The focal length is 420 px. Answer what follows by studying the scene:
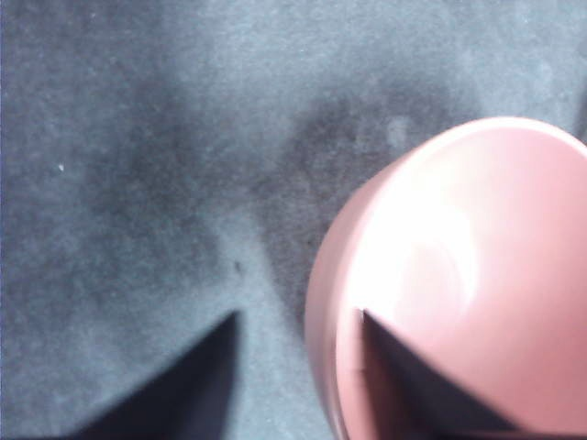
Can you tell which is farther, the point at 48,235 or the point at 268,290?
the point at 268,290

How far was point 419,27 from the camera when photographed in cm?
17.4

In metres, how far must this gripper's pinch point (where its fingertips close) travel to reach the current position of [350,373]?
0.024

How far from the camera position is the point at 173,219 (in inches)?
5.54

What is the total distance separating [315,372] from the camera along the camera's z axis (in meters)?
0.120

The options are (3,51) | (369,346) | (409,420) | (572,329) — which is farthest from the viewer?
(572,329)

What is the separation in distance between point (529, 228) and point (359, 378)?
0.304 feet

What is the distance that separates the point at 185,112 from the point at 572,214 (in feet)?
0.448

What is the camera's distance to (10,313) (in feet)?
0.409

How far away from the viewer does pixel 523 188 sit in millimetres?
144

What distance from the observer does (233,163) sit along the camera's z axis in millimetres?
148

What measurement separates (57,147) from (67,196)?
0.051 ft

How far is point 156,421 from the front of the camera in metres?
0.071

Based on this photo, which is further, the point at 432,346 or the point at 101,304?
the point at 432,346

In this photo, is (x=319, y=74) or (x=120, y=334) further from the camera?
(x=319, y=74)

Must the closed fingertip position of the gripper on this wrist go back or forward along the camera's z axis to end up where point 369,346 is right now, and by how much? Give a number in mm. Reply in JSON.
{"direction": "back", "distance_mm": 21}

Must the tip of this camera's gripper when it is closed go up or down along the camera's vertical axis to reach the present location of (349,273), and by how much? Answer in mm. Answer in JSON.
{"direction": "up", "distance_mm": 18}

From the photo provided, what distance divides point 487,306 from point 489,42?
0.116 metres

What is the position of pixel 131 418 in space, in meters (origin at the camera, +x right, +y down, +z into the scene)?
(-0.029, 0.034, 0.071)

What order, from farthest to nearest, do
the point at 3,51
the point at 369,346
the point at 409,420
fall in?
the point at 3,51, the point at 369,346, the point at 409,420

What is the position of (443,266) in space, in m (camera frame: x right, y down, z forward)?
(0.057, 0.018, 0.166)

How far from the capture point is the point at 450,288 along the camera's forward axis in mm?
167

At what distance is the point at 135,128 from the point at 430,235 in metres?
0.114

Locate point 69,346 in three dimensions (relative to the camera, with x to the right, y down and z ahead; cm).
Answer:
(-7.2, 3.9, 13.0)

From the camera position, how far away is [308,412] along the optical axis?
0.517ft

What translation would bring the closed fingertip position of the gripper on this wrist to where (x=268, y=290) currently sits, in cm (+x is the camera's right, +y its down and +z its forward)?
(-1.3, -0.4, 2.9)

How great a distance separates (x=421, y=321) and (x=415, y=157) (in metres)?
0.085
